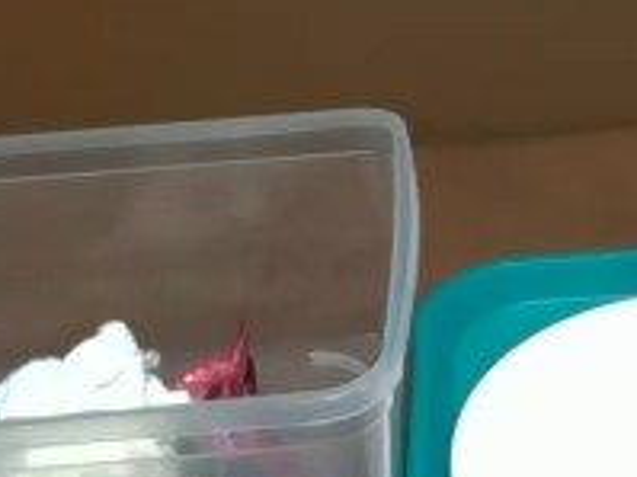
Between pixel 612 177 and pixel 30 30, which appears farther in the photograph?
pixel 30 30

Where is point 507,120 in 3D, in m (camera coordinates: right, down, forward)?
(0.113, -0.070, 0.614)

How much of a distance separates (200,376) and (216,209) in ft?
0.226

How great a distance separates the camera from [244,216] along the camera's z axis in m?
0.418

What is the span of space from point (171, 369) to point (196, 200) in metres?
0.073

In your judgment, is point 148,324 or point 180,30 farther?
point 180,30

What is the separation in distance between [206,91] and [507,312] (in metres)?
0.273

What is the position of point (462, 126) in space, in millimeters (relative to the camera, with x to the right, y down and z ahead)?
(87, -67, 621)

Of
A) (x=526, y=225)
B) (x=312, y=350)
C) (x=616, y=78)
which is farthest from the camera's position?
(x=616, y=78)

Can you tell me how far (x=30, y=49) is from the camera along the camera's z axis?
2.099 feet

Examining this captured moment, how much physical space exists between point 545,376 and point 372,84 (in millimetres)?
289

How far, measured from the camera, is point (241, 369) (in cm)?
39.4

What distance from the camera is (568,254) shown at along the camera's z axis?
0.484 m

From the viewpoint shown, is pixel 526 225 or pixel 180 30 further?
pixel 180 30

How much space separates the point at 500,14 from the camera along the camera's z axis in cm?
58.4

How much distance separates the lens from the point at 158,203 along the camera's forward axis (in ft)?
1.378

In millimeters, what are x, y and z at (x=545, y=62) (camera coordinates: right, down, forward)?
(132, -101, 594)

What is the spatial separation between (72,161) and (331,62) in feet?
0.760

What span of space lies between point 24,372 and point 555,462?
0.184 meters

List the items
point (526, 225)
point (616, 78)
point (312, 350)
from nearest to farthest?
point (312, 350)
point (526, 225)
point (616, 78)

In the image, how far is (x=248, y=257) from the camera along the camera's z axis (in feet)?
1.401

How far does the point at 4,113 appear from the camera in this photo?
66.3 centimetres

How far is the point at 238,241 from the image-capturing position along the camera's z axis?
424mm
